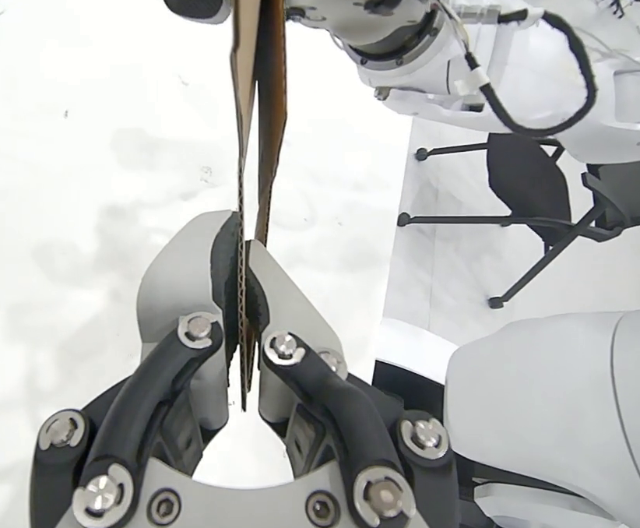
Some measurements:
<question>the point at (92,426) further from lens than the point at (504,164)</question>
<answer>no</answer>
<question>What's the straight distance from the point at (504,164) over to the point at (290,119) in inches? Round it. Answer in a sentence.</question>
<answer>The vector from the point at (504,164) to the point at (290,119) has a length of 46 inches.</answer>
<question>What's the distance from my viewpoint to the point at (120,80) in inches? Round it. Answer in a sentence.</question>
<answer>The point at (120,80) appears at a camera distance of 16 inches.</answer>
